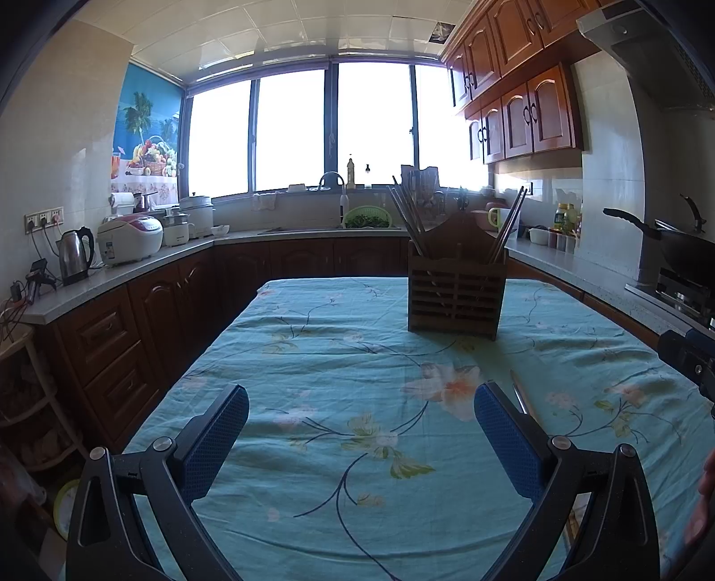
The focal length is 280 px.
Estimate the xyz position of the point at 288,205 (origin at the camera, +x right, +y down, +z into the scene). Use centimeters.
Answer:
(-55.4, -76.5, 196.8)

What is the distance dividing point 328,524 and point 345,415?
0.398ft

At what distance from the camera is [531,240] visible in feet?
4.195

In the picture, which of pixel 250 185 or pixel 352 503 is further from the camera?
pixel 250 185

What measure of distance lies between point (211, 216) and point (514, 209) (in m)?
1.849

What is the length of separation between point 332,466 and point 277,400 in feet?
0.360

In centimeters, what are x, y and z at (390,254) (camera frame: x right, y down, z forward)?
(16.0, -27.8, 148.6)

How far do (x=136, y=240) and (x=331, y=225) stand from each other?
4.599ft

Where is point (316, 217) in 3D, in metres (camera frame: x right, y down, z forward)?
(-0.332, -0.662, 2.002)

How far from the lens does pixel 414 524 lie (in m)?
0.147

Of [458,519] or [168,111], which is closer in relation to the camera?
[458,519]

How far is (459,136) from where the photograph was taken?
6.337 ft

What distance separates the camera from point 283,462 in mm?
204

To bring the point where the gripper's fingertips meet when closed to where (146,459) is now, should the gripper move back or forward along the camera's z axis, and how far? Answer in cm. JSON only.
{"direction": "back", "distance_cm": 8.2}

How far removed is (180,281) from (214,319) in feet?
1.335

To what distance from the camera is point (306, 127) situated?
6.266 feet

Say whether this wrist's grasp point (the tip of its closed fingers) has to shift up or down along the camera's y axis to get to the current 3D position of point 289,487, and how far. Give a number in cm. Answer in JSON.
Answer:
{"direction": "down", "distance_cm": 10.8}

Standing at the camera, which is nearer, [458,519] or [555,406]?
[458,519]

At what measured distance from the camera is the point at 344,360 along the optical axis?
0.361 m

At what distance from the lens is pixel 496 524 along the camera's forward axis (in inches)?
5.29

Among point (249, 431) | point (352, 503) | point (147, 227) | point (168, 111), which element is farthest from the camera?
point (168, 111)

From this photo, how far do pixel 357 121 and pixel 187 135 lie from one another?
154.8 cm

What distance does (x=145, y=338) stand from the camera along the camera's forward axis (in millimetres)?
859

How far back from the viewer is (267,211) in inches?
77.97

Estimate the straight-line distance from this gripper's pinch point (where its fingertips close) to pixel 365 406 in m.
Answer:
0.163

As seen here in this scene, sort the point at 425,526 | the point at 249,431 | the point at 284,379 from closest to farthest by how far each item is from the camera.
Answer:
the point at 425,526 < the point at 249,431 < the point at 284,379

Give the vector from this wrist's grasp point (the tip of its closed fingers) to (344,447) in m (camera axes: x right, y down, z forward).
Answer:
(-0.014, 0.091, 0.094)
